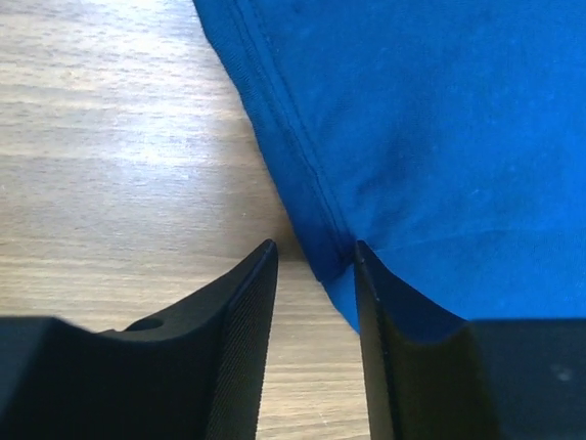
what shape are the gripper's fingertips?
they're wedge-shaped, narrowing toward the tips.

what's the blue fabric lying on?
a wooden surface

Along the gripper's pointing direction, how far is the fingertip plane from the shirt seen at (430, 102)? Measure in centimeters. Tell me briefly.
2.9 centimetres more.

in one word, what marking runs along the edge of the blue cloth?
stitching

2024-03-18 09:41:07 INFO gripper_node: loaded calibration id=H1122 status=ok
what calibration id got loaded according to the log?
the calibration id is H1122.

